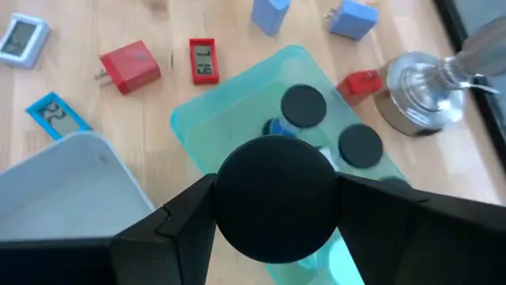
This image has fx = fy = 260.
1. Which direction, right or left, should a viewer glance to move from the small red block near [130, 66] over to the blue block near [353, 20] in this picture?
right
2. Suppose the picture is spun 180°: on which side of the small red block near [130, 66] does the blue block near [353, 20] land, right or left?
left
